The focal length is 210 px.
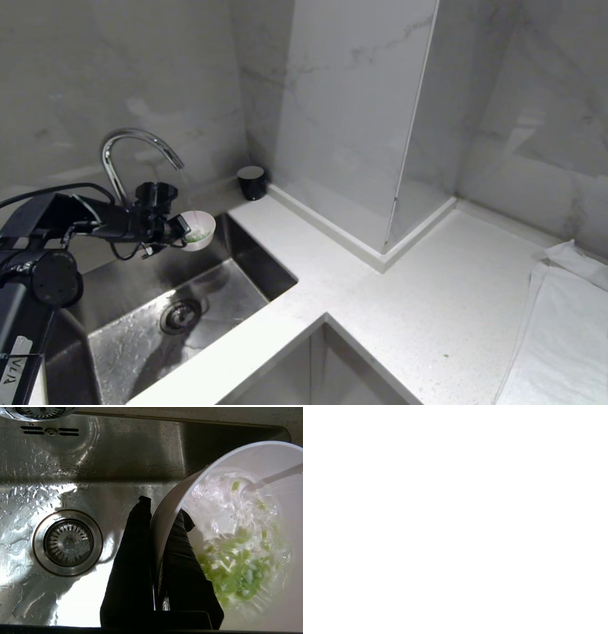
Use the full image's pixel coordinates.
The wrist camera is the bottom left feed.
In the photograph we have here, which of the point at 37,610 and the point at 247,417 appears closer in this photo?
the point at 247,417

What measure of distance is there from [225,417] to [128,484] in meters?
0.214

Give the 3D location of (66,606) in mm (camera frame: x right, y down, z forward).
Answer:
(-149, 152, 349)

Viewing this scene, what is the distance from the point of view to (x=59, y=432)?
19.3 cm

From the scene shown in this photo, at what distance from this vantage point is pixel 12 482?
1.014ft

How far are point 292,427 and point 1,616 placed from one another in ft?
1.507

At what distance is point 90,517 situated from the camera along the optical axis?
1.178 feet

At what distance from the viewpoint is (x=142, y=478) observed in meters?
0.372

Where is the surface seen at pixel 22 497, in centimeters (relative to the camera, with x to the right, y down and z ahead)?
(-21.0, -3.7, 31.8)

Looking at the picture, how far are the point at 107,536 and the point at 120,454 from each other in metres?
0.159

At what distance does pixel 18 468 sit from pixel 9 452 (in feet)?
0.168

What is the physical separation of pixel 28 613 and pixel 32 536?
5.13 inches

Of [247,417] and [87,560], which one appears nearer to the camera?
[247,417]

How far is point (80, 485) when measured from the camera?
35.0 cm

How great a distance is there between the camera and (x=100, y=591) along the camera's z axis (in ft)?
1.212

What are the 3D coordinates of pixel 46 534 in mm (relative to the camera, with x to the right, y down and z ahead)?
(-179, 24, 336)

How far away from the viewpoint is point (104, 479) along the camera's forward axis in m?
0.354

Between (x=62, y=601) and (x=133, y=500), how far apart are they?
0.221 meters

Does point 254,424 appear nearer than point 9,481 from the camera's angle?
Yes

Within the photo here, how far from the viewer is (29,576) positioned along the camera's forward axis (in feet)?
1.068

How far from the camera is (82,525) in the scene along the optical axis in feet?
1.169
